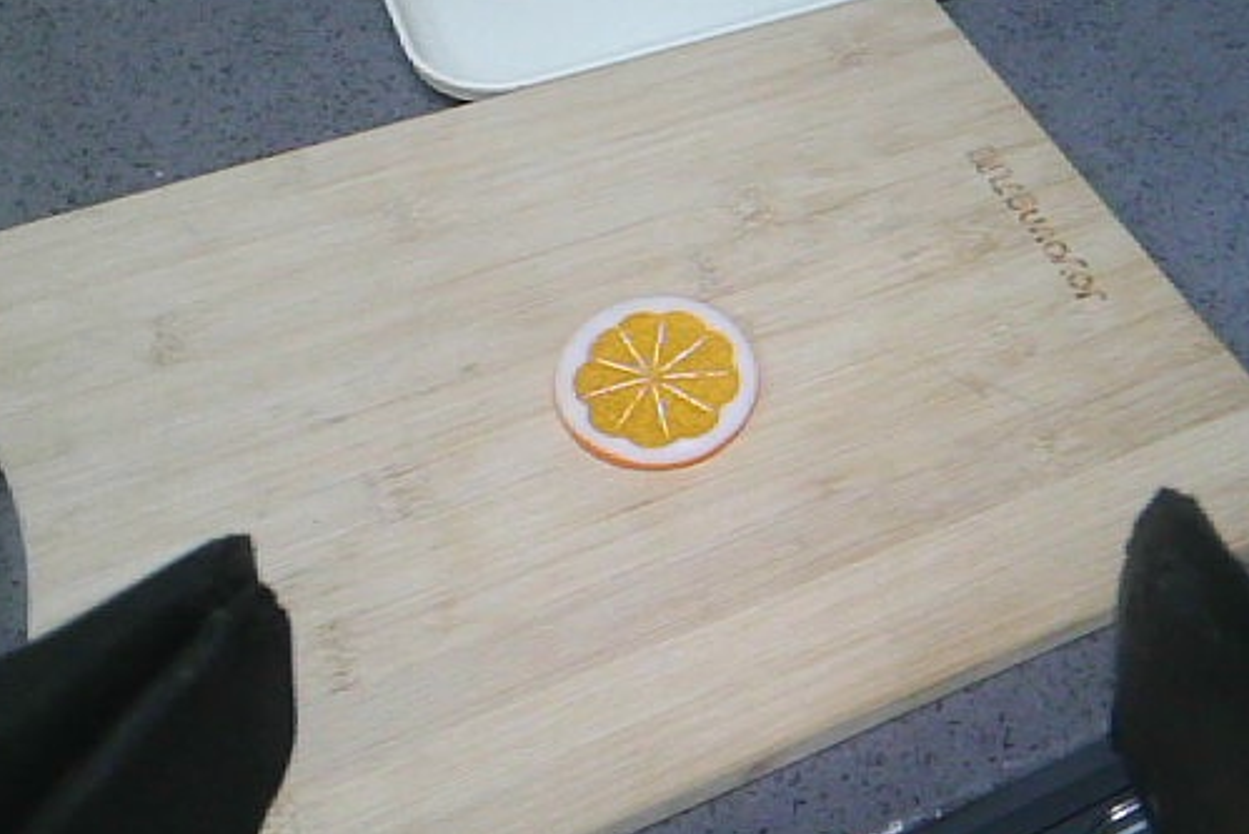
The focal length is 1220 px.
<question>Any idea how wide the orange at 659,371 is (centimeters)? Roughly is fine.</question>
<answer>6 centimeters</answer>
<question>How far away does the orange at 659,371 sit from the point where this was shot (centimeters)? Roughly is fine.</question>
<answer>34 centimeters</answer>
